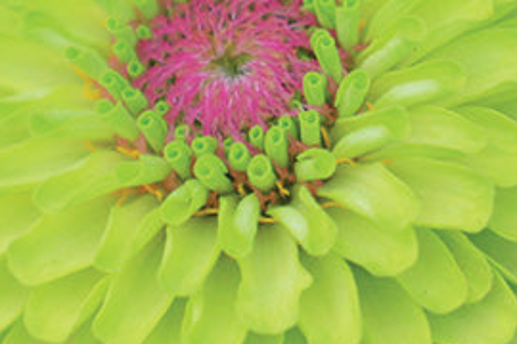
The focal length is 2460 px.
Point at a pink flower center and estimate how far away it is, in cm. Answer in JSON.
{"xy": [226, 56], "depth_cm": 19.4}
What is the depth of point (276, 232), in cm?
18.7
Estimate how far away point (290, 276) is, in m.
0.180
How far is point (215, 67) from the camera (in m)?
0.194
